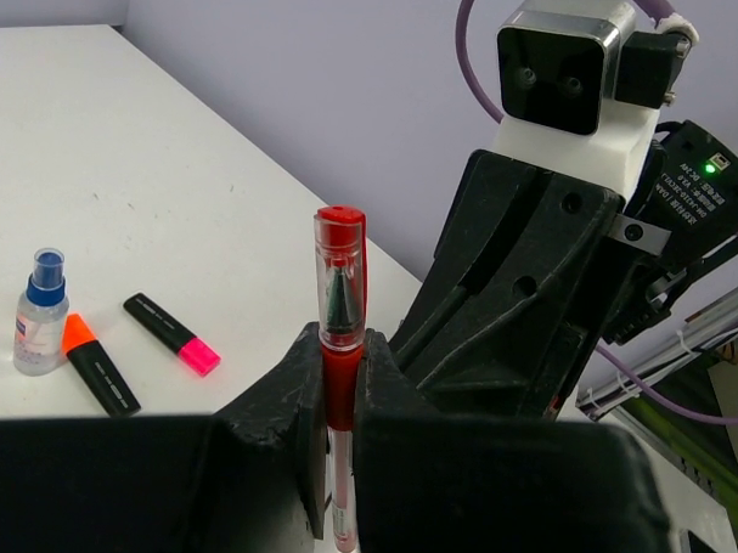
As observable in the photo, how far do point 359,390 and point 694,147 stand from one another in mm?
208

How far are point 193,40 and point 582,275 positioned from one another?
2.576 ft

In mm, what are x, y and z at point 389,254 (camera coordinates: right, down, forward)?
(35, -36, 799)

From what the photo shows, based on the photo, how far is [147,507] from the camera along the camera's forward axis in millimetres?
31

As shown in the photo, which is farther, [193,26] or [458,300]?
[193,26]

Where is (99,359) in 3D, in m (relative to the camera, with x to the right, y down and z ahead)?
(-0.229, 0.070, 0.399)

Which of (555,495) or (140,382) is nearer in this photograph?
(555,495)

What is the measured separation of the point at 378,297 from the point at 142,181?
0.34 m

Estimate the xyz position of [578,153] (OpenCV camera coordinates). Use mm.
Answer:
(79, -47, 181)

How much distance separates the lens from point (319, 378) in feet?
0.33

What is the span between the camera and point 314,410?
84 mm

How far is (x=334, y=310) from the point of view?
11.4 centimetres

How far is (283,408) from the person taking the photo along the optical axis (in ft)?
0.27

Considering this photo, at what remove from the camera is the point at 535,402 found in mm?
182

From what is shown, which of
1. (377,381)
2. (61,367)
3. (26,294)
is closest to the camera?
(377,381)

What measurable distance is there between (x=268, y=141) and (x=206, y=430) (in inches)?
31.78

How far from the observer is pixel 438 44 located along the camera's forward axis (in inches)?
24.69

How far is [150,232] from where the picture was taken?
0.54m

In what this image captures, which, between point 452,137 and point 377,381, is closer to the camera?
point 377,381

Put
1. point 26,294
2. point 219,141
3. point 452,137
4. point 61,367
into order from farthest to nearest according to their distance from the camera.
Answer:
point 219,141
point 452,137
point 61,367
point 26,294

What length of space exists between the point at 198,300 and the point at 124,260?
8.5 cm

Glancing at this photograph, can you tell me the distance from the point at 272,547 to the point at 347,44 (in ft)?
2.33

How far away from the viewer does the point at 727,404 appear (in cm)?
287.7
